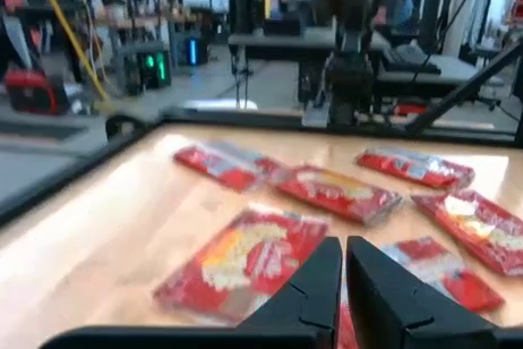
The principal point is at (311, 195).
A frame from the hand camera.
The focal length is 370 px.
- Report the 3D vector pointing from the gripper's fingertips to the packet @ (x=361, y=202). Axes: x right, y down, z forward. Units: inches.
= [2.0, -0.4, 13.3]
